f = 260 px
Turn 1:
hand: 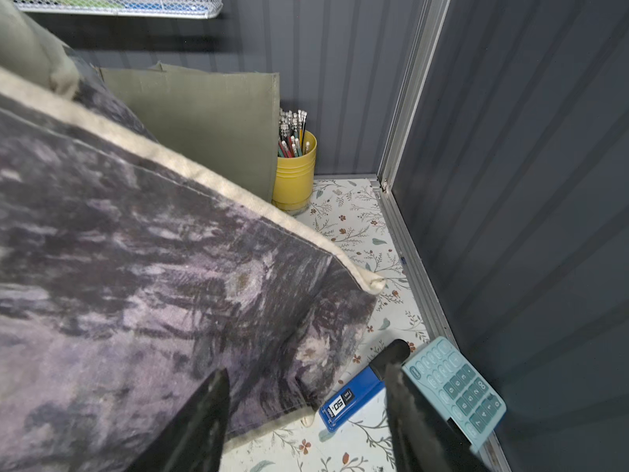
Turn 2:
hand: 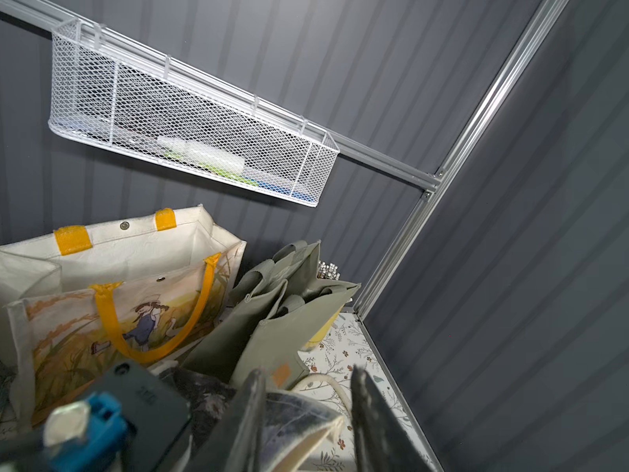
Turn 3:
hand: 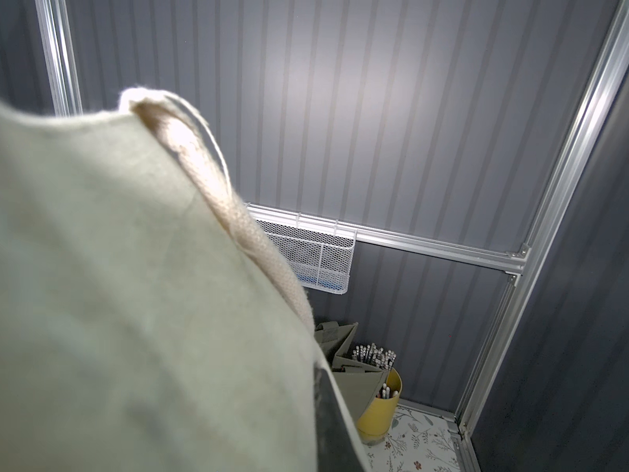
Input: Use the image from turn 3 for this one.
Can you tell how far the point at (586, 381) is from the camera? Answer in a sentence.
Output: Its depth is about 17.4 inches.
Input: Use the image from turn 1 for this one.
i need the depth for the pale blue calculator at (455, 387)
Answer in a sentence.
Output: It's 15.4 inches away.
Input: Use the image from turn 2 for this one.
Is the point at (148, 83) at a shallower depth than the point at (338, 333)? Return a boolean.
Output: True
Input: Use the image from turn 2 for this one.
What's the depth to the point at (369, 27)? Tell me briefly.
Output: 18.9 inches, roughly.
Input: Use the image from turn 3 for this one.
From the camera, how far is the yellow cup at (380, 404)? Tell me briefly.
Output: 23.6 inches or so.
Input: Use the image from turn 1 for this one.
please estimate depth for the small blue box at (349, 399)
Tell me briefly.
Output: About 14.1 inches from the camera.
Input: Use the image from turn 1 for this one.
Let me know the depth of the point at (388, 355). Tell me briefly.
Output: Estimated at 15.0 inches.
